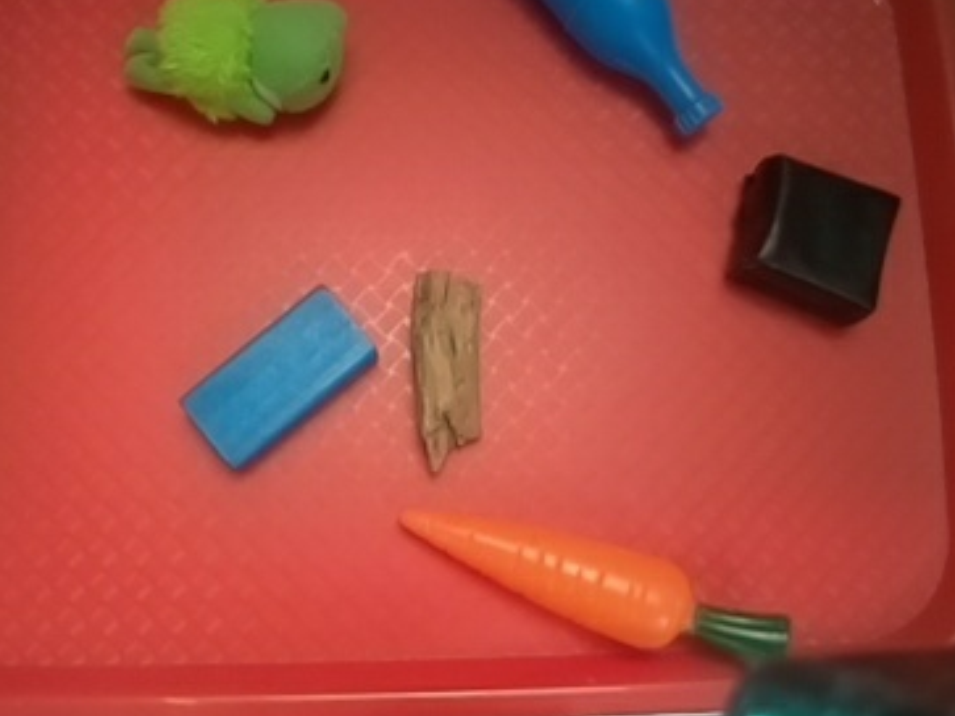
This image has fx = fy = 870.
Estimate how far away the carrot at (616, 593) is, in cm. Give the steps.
True size: about 12.3 cm
Edges: (424, 541), (787, 640)
Size in pixels = sqrt((787 - 424)^2 + (640 - 541)^2) = 376 px
Depth = focal length * true size / size in pixels = 870 * 12.3 / 376 = 28.5 cm
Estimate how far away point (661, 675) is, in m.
0.280
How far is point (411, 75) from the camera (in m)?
0.305
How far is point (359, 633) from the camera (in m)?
0.289
